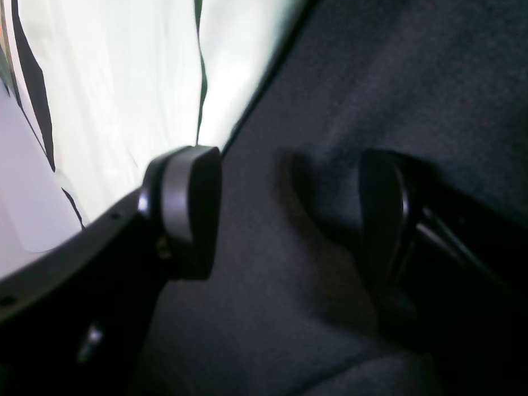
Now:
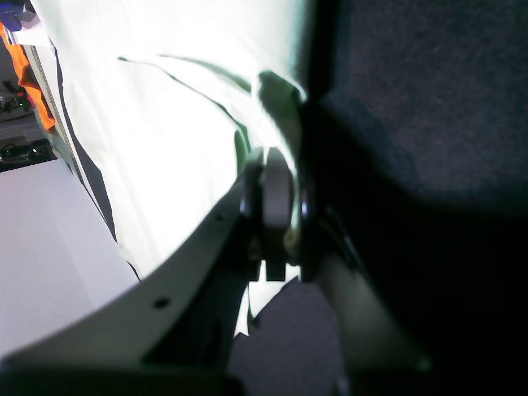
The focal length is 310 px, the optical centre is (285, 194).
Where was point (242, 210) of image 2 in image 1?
on the gripper
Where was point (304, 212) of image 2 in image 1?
moved
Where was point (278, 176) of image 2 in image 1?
moved
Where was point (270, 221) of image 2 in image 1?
moved
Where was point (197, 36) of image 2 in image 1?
out of view
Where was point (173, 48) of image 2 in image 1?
out of view
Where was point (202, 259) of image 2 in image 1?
on the gripper
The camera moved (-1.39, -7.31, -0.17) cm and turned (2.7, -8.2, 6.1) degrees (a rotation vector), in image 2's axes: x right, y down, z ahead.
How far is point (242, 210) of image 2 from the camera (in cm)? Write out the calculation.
Same point in image 1: it moves with the camera, so can't triangulate
Depth by eye ≈ 8.7 cm
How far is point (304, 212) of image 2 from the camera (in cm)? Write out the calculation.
Same point in image 1: it moved, so can't triangulate
Depth by eye ≈ 8.8 cm
